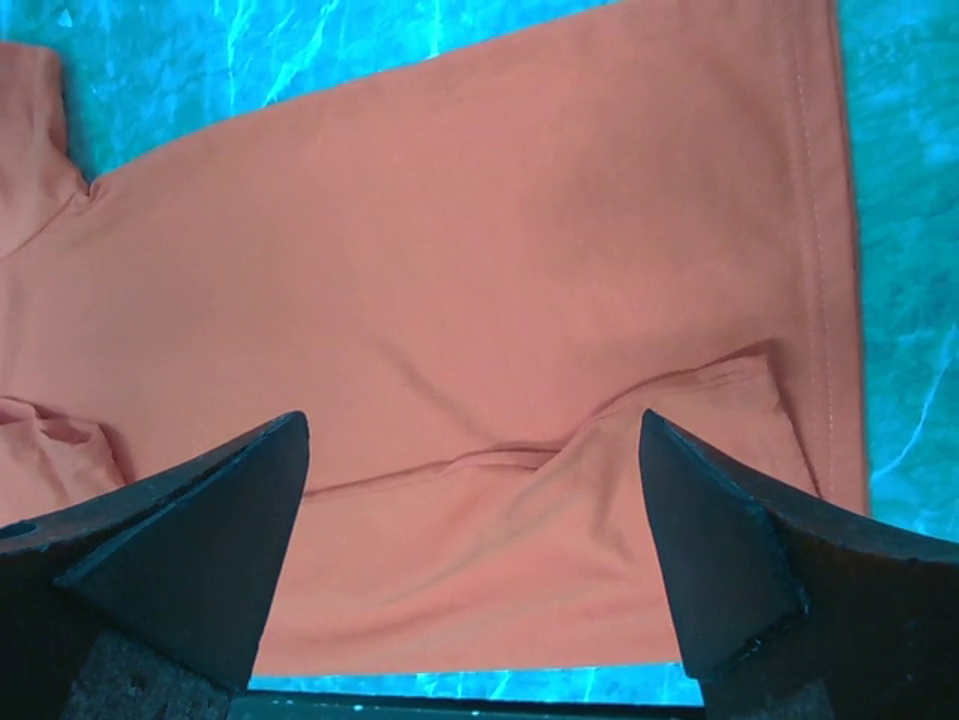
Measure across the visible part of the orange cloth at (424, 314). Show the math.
True size ≈ 31.7 cm
Opposite edges: (413, 67), (440, 670)
Size in pixels = √((440 − 413)² + (670 − 67)²) = 604 px
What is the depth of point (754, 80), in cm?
22.4
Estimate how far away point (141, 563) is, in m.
0.08
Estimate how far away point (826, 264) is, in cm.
23.2
